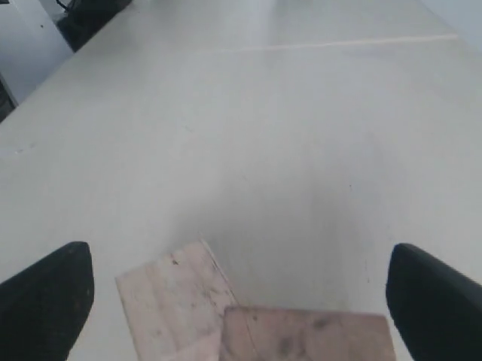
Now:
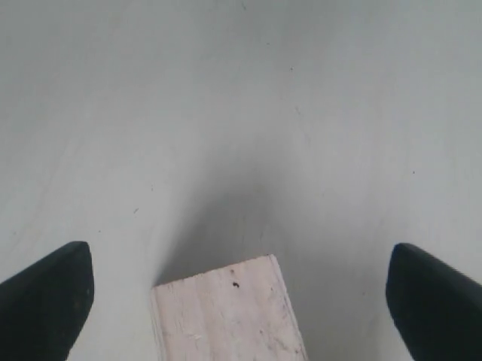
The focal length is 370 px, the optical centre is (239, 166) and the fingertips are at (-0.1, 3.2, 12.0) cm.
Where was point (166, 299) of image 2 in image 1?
[124, 282]
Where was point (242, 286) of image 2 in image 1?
[180, 263]
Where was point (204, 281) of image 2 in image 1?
[151, 266]
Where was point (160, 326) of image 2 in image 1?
[120, 300]
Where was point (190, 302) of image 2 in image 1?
[141, 280]
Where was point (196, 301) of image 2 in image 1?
[146, 278]
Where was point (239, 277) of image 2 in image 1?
[178, 258]
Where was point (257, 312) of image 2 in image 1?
[192, 275]
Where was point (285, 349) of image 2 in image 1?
[216, 293]
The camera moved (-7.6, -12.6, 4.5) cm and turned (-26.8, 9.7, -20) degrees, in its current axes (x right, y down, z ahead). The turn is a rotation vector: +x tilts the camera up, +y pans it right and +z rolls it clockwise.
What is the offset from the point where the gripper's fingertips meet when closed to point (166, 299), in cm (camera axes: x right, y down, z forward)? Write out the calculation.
In image 1: (124, 282)
Lens distortion: small
With the camera's turn undone = (124, 282) rotated by (26.8, -9.7, 20) degrees = (48, 49)
Parallax in y = 49 - 299 = -250 px
Pixels from centre = 49 - 166 = -117 px
Depth = (focal length * move down - pixels from centre * move ahead) / parallax = (370 * (-12.6) - (-117) * 4.5) / (-250) = (-4662 - (-526.5)) / (-250) = -4135.5 / (-250) = 16.5 cm
Right of the camera = (x - centre x) * depth / focal length = (166 - 239) * 16.5 / 370 = -3.3 cm
Down from the camera = (y - centre y) * depth / focal length = (299 - 166) * 16.5 / 370 = 5.9 cm
From the fingertips = (right, down, depth) - fingertips = (-3.3, 5.9, 16.5) - (-0.1, 3.2, 12.0) = (-3.2, 2.7, 4.5) cm
Between the fingers? no
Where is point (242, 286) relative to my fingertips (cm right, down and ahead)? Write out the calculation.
In image 1: (180, 263)
Lens distortion: small
With the camera's turn undone = (180, 263) rotated by (26.8, -9.7, 20) degrees = (113, 51)
Parallax in y = 51 - 286 = -235 px
Pixels from centre = 51 - 166 = -115 px
Depth = (focal length * move down - pixels from centre * move ahead) / parallax = (370 * (-12.6) - (-115) * 4.5) / (-235) = (-4662 - (-517.5)) / (-235) = -4144.5 / (-235) = 17.6 cm
Right of the camera = (x - centre x) * depth / focal length = (242 - 239) * 17.6 / 370 = 0.1 cm
Down from the camera = (y - centre y) * depth / focal length = (286 - 166) * 17.6 / 370 = 5.7 cm
From the fingertips = (right, down, depth) - fingertips = (0.1, 5.7, 17.6) - (-0.1, 3.2, 12.0) = (0.2, 2.5, 5.6) cm
Between the fingers? no
